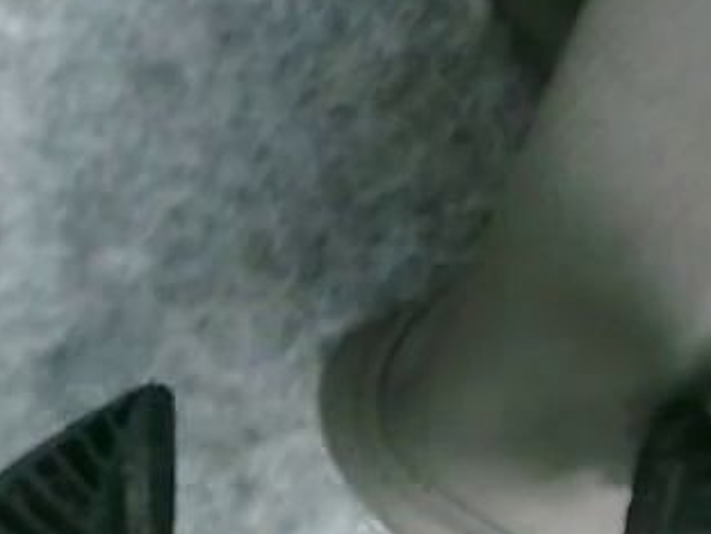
The estimated depth of the spot at (363, 51) from the camera is 142 mm.
As the crow flies, the spot at (194, 348) to the spot at (172, 179) is 23 mm.
The straight-line distance between the spot at (548, 284) and the spot at (115, 332) is 56 mm.
The actual distance between the spot at (96, 108) and the spot at (363, 51) is close to 37 mm.
